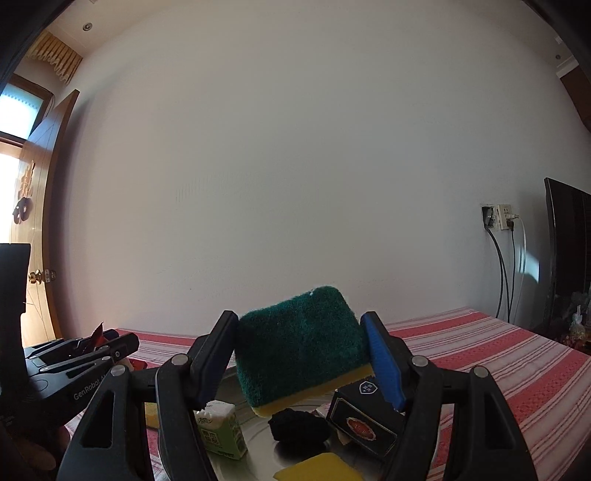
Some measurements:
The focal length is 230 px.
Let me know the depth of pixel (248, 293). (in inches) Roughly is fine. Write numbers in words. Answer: twenty-two inches
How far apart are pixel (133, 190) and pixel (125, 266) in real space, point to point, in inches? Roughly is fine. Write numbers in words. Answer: ten inches
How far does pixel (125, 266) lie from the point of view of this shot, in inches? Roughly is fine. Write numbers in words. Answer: twenty-three inches
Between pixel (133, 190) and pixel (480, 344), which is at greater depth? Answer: pixel (133, 190)
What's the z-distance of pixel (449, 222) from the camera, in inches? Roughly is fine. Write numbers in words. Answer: twenty-one inches
